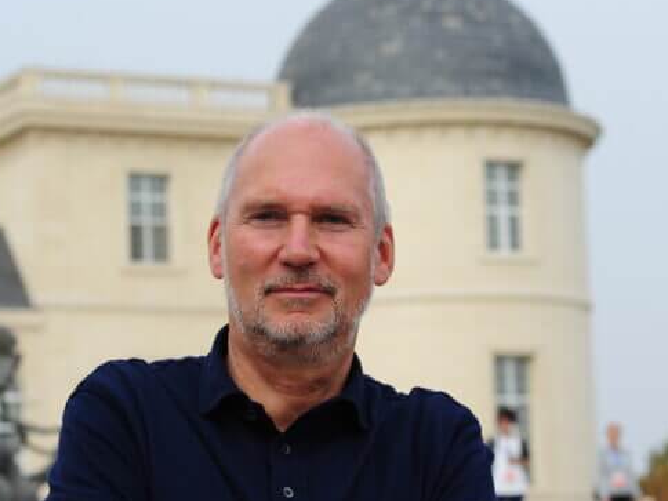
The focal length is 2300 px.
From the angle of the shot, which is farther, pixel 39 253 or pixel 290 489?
pixel 39 253

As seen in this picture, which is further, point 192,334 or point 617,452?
point 192,334

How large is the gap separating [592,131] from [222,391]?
3986 centimetres

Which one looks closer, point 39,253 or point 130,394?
point 130,394

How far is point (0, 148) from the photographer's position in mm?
42398

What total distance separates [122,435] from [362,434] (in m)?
0.35

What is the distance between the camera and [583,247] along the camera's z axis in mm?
42573

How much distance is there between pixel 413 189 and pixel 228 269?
3754cm

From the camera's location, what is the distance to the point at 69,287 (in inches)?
1590

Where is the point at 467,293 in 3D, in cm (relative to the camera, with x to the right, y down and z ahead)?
(236, 76, 4072)

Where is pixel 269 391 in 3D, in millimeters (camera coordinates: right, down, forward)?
(-92, 202, 3290)

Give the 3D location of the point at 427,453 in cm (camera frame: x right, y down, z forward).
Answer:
(13, 29, 333)

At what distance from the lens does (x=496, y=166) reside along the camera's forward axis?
41.6 m

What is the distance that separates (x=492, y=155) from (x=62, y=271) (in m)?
7.93

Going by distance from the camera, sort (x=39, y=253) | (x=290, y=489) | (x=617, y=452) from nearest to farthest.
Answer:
(x=290, y=489), (x=617, y=452), (x=39, y=253)

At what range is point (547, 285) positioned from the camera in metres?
41.5

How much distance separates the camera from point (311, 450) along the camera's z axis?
3.26 meters

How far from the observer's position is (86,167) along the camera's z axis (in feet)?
135

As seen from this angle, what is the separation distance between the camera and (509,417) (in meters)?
21.7

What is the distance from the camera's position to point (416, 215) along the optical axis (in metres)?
40.9

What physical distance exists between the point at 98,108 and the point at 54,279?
3247 mm

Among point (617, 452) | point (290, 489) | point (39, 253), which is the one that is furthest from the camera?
point (39, 253)

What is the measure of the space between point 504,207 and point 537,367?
9.70 ft
